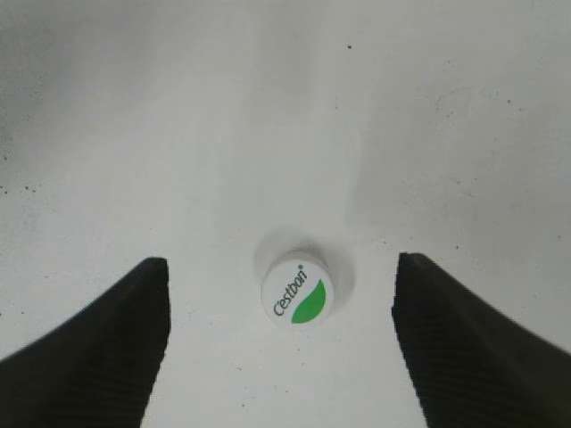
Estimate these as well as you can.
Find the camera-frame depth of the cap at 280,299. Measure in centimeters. 18 centimeters
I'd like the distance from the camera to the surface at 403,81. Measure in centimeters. 18 centimeters
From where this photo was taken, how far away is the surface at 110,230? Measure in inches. 8 inches
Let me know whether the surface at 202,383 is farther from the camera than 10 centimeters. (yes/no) Yes
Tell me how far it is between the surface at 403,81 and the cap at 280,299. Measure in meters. 0.10 meters
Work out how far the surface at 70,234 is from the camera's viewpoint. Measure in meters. 0.19 meters
